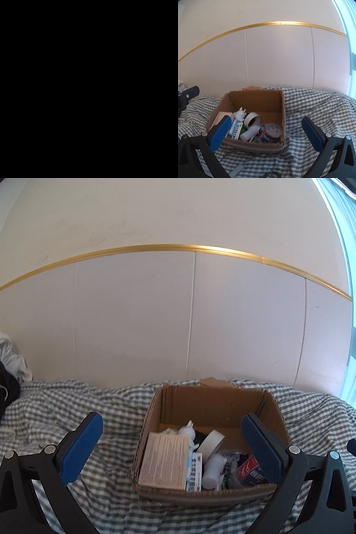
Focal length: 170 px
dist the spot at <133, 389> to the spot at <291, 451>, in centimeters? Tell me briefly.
~43.4 cm
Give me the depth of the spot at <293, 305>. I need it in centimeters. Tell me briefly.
44.2 cm.
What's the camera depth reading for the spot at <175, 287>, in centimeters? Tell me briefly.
Roughly 45.7 cm.
